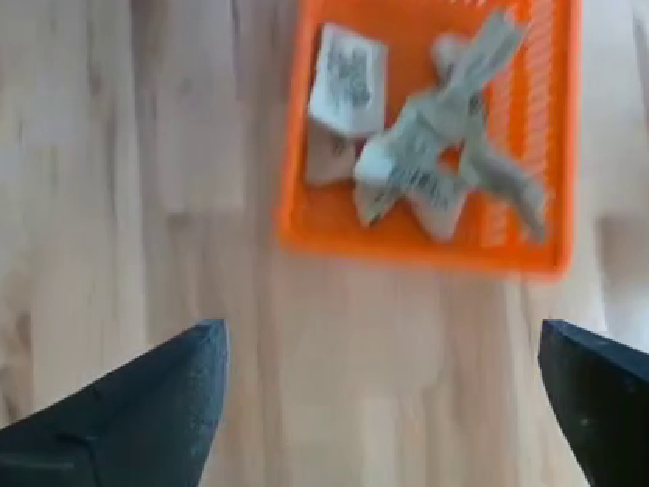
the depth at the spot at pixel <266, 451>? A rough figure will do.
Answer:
about 212 mm
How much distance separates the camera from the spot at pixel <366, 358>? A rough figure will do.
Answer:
about 226 mm
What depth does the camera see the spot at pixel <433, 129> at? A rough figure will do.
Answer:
about 224 mm
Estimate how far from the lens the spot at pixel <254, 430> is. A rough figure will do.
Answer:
about 213 mm
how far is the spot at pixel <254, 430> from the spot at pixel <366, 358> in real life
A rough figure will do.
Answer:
about 57 mm
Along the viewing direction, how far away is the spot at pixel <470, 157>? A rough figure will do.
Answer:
about 227 mm
